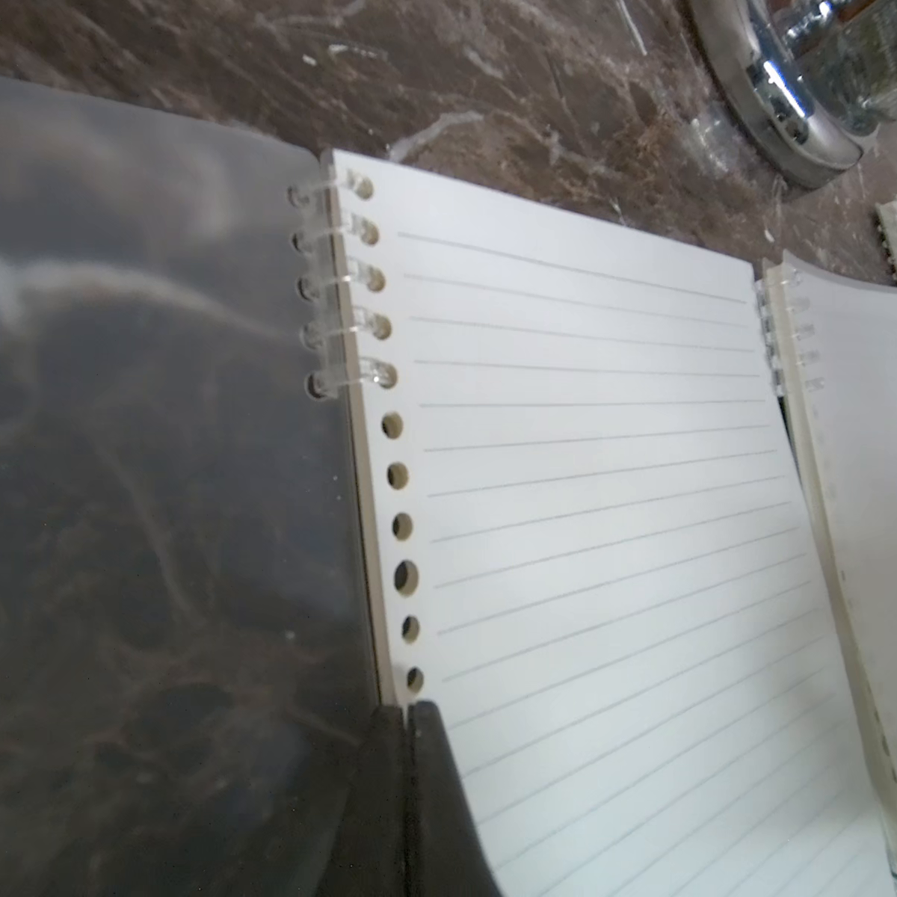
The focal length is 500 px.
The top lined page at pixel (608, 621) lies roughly 6.2 cm from the fingertips.
